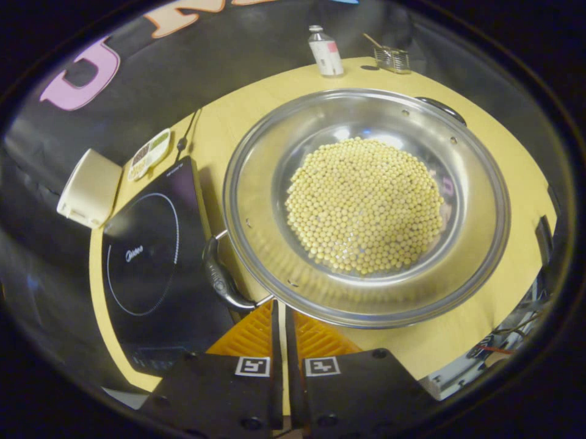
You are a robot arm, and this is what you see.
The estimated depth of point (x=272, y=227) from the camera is 204 millimetres.
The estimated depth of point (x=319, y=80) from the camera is 362 millimetres.
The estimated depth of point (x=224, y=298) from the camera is 156 millimetres.
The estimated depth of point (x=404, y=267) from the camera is 170 millimetres.
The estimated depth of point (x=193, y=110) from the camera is 429 millimetres.
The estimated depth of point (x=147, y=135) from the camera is 411 millimetres.
